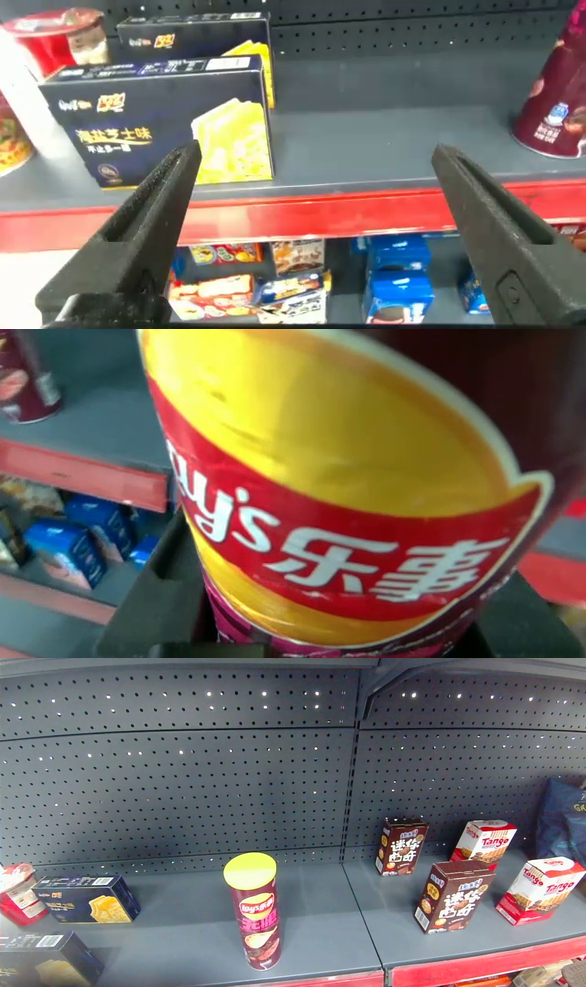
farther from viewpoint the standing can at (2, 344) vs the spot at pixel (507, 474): The standing can at (2, 344).
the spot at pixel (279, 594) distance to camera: 6 cm.
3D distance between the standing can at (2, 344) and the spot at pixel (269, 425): 46 cm.
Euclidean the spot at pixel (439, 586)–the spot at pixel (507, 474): 2 cm.
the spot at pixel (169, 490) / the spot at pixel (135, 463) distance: 6 cm.
